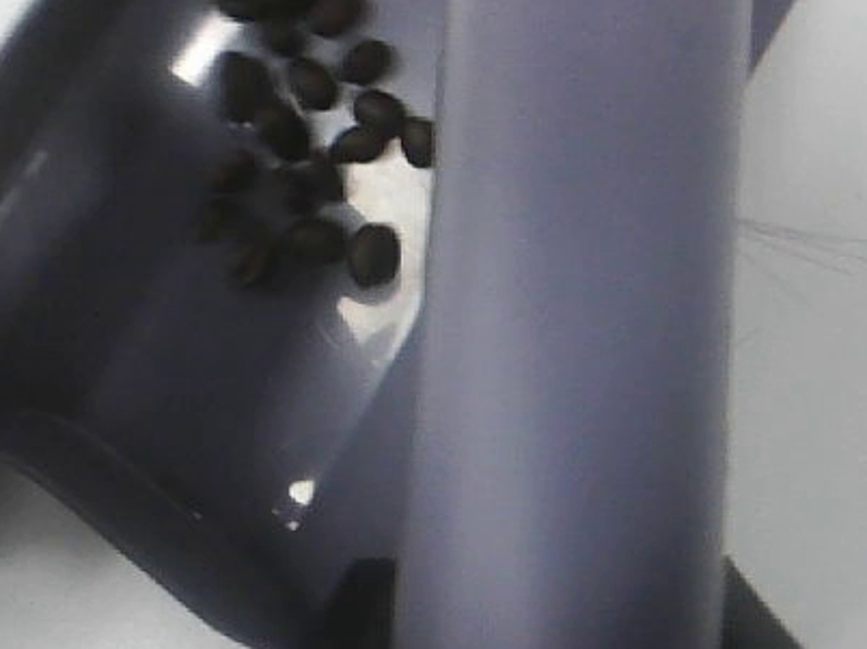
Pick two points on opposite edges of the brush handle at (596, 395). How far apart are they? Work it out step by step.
Physical size ≈ 2.7 cm
Endpoints: (421, 387), (723, 401)
Size in the image = √((723 - 421)² + (401 - 387)²) = 302 px
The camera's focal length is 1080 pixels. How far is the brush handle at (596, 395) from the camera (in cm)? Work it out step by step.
Depth = focal length × physical size / size in the image = 1080 × 2.7 / 302 = 9.7 cm
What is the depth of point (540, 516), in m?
0.092
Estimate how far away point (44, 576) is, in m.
0.195
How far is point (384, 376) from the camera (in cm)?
18.9
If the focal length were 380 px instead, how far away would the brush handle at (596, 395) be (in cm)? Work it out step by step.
Depth = focal length × physical size / size in the image = 380 × 2.7 / 302 = 3.4 cm
